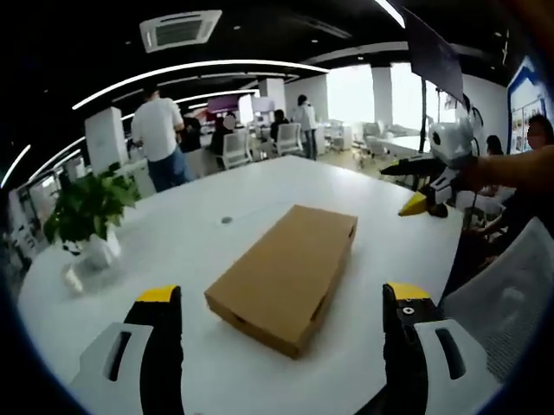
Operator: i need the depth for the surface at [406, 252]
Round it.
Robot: Estimated at 37 centimeters.
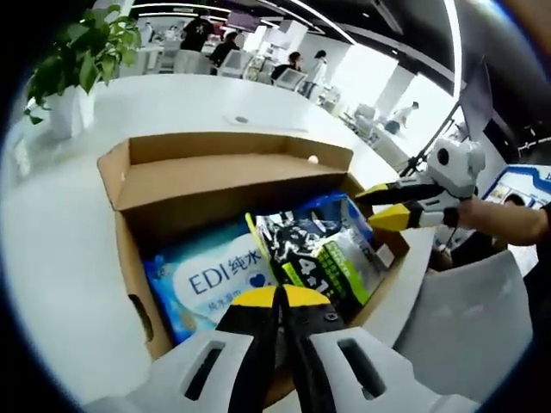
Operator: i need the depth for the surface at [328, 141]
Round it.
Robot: Estimated at 60 centimeters.
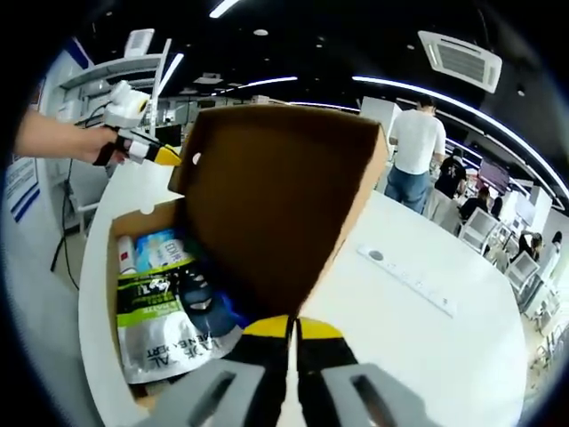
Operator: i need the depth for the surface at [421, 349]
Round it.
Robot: Estimated at 20 centimeters.
